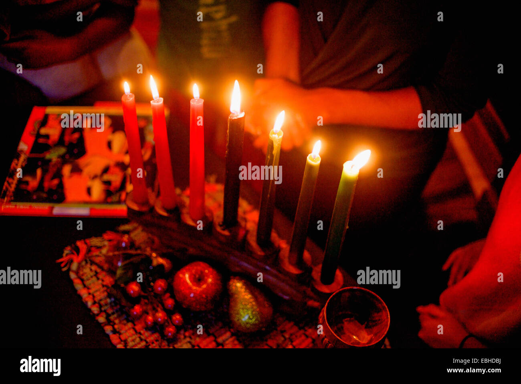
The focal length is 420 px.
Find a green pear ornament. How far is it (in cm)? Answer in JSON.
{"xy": [248, 306], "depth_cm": 61.5}
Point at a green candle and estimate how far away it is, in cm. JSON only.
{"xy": [341, 216], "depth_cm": 50.8}
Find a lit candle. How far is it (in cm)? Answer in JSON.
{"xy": [233, 159], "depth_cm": 55.0}
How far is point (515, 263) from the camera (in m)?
0.640
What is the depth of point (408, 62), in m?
0.819
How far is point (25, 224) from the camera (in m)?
0.759
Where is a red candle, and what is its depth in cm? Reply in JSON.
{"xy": [196, 157], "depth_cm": 55.7}
